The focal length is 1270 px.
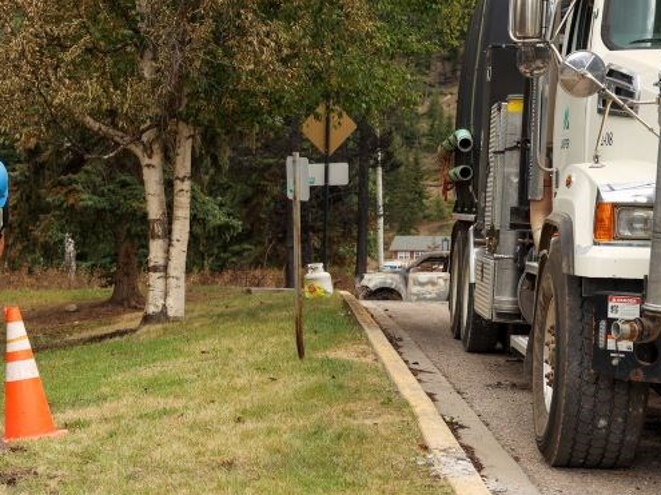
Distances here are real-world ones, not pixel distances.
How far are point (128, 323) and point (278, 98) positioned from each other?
5.09 metres

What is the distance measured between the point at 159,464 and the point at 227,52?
38.6 feet

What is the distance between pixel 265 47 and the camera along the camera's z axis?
54.0ft

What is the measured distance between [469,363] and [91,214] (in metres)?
12.4

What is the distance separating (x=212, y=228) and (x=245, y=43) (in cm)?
844

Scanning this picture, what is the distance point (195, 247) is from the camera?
979 inches

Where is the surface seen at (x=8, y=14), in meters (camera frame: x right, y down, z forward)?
(-4.26, -3.10, 16.68)

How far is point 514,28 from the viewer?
7.35 metres

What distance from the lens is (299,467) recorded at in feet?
21.1

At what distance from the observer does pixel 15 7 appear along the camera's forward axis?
1677 cm

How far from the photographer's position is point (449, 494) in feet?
19.1

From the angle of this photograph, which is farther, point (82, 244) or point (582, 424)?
point (82, 244)

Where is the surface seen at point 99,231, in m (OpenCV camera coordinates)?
(-4.29, -0.30, 23.40)

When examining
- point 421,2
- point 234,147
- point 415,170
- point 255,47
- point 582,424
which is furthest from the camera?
point 415,170

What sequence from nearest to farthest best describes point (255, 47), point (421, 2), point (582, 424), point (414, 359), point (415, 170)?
point (582, 424)
point (414, 359)
point (255, 47)
point (421, 2)
point (415, 170)

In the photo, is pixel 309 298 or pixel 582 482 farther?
pixel 309 298

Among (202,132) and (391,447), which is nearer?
(391,447)

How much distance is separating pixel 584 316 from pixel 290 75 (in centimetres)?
1085

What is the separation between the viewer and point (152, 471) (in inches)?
252

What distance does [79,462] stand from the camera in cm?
664

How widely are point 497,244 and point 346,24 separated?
7818 mm

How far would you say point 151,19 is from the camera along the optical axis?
55.9 ft

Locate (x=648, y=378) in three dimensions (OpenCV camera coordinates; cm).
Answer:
(155, 64, 629)
